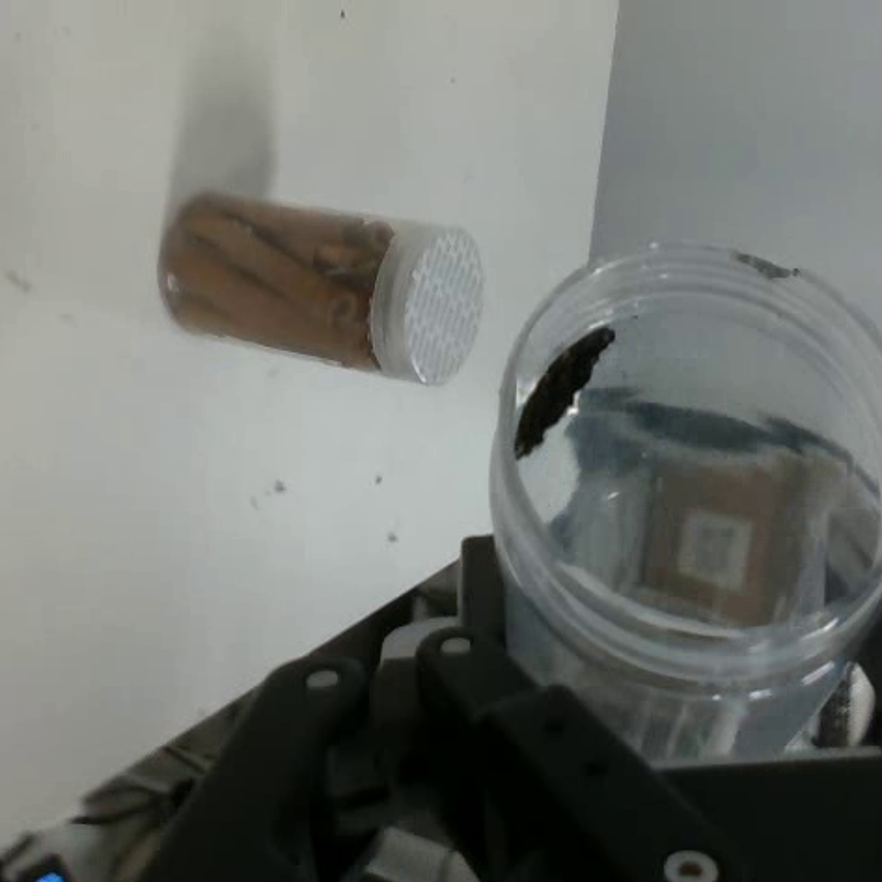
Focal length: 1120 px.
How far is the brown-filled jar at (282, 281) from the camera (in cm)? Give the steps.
True span ≈ 13.3 cm
Edge pixels: (161, 263), (478, 311)
Span in pixels = √((478 − 161)² + (311 − 263)²) = 321 px
Depth = focal length × true span ÷ span in pixels = 1120 × 13.3 ÷ 321 = 46.4 cm
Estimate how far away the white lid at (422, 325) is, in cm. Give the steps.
True span ≈ 5.9 cm
Edge pixels: (414, 379), (439, 228)
Span in pixels = √((439 − 414)² + (379 − 228)²) = 153 px
Depth = focal length × true span ÷ span in pixels = 1120 × 5.9 ÷ 153 = 43.2 cm
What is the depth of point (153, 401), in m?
0.483
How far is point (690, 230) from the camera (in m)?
1.180
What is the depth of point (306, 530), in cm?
60.9
